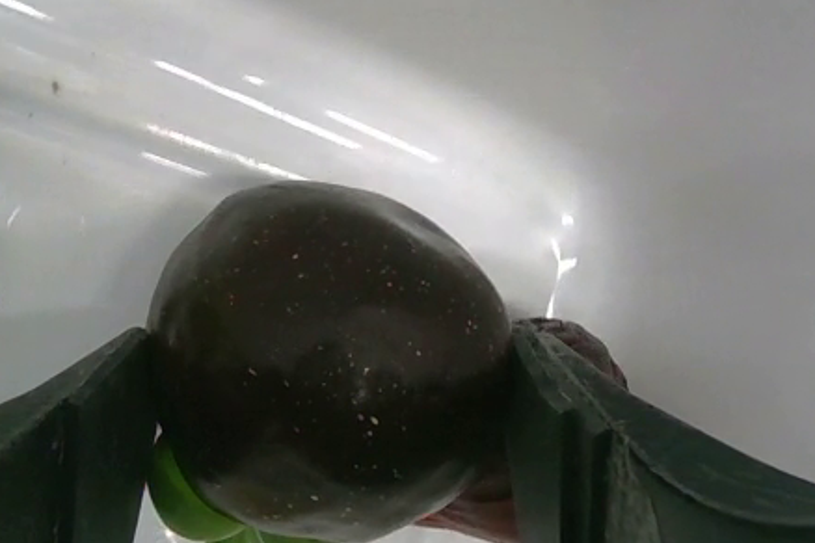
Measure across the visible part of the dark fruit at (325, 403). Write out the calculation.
True size: about 5.8 cm
Edge pixels: (314, 538), (343, 185)
Apparent size = sqrt((343 - 314)^2 + (538 - 185)^2) = 354 px
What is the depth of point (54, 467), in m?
0.093
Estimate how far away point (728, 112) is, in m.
0.142
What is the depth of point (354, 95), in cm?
17.4
